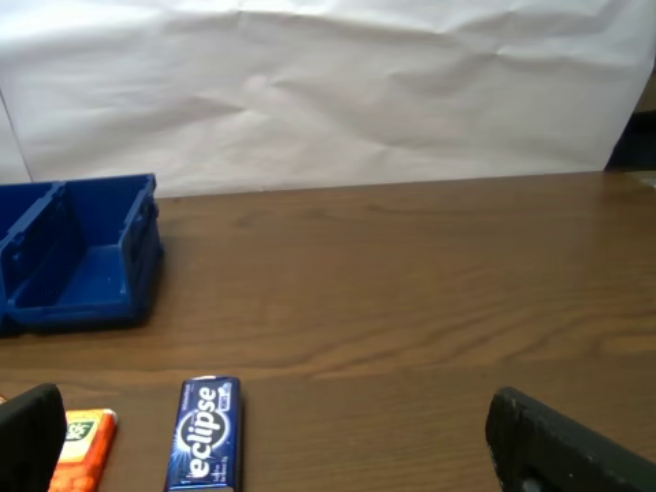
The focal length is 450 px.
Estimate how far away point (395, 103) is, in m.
0.573
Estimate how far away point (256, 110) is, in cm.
56.7
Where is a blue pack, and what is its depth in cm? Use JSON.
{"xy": [207, 439], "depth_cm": 25.6}
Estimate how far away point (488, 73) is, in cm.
56.0
